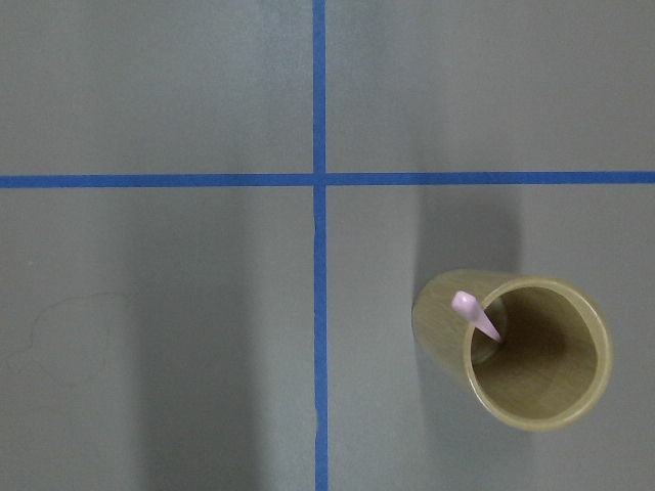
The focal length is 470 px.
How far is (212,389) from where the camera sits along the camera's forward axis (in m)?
0.372

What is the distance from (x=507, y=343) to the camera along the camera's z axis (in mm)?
361

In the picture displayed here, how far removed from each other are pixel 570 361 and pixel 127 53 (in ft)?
1.271

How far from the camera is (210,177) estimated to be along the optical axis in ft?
1.231

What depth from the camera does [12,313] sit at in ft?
1.218

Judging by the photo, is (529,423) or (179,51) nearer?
(529,423)

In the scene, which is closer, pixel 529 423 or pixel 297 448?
pixel 529 423

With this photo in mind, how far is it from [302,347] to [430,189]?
161 millimetres

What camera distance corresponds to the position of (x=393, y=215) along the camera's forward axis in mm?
377

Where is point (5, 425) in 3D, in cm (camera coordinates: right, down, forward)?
(-25.3, 14.2, 36.9)

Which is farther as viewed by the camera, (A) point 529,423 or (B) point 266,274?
(B) point 266,274

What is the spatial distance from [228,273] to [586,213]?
0.290 metres

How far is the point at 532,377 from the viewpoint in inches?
11.85

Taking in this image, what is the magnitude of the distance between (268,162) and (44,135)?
0.587 ft

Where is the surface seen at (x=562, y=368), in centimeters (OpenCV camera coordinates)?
(13.9, 7.4, 28.1)

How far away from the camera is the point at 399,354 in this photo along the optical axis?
37.4cm

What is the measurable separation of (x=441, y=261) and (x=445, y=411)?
0.390 ft

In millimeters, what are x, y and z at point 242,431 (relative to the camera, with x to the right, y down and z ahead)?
(-68, 147, 371)

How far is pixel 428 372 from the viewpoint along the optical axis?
0.374 meters

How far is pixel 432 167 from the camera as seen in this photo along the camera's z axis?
0.378m

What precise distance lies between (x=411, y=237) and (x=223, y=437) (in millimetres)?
216
